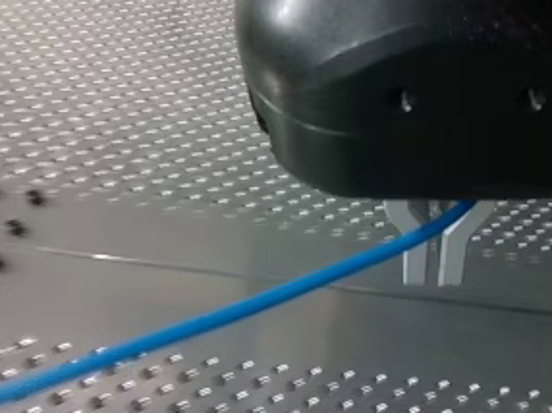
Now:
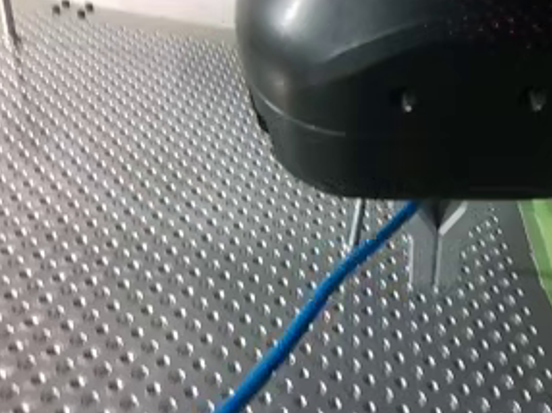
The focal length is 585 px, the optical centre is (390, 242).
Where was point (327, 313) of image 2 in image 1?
hidden
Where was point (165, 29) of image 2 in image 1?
out of view
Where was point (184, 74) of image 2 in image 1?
out of view
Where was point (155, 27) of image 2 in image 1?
out of view
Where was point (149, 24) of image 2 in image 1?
out of view
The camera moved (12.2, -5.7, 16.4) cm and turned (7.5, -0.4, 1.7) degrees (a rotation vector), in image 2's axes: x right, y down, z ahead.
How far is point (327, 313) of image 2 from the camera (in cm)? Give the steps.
In image 1: hidden, so can't triangulate
Estimated depth: about 39.6 cm
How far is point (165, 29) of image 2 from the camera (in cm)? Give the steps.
In image 1: out of view, so can't triangulate
Estimated depth: about 75.8 cm
